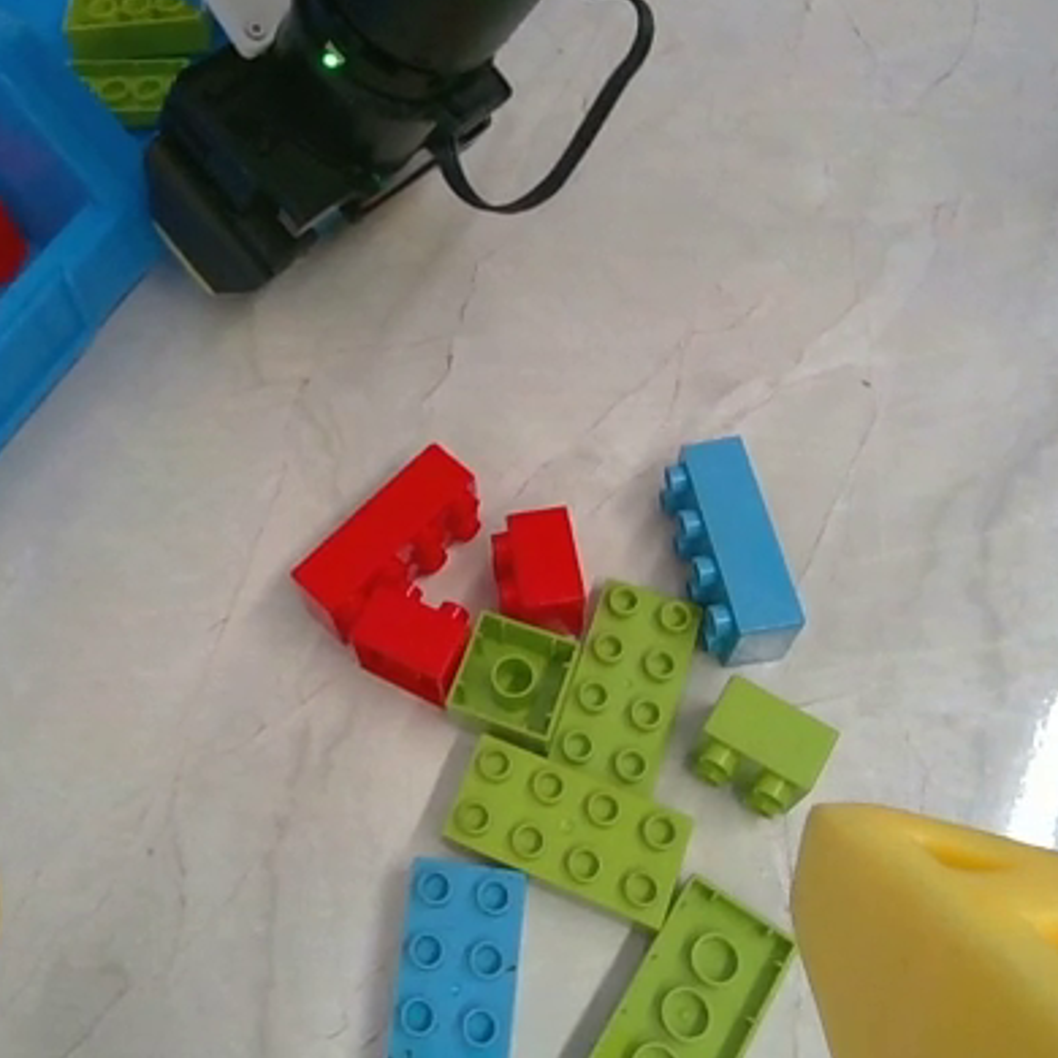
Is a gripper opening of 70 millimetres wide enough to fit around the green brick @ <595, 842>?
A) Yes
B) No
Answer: A)
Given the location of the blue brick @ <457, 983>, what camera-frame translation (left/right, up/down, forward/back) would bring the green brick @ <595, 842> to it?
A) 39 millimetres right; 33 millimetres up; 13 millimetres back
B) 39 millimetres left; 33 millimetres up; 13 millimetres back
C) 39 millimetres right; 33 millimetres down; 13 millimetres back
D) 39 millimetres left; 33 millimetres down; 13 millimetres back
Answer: D)
